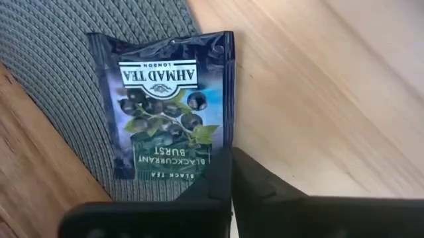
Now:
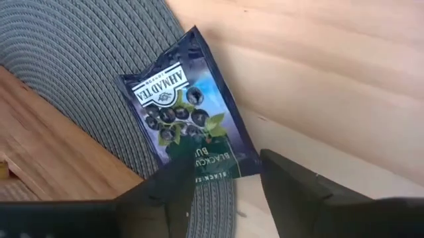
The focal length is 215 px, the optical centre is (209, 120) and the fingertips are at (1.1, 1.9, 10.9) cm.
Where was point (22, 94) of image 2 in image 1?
[5, 90]
